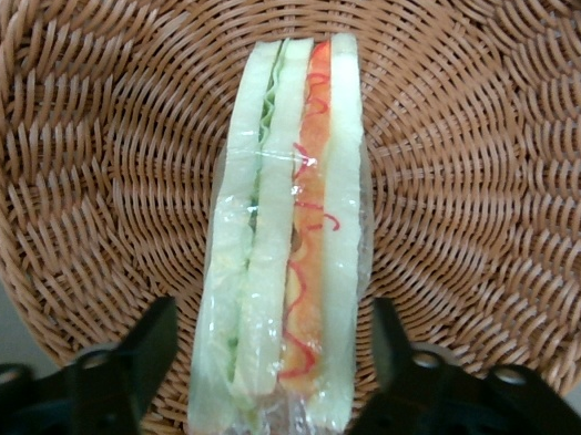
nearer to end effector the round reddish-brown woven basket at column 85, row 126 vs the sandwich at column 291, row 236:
sandwich
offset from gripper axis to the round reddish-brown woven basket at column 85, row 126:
left 0.099 m and up 0.067 m
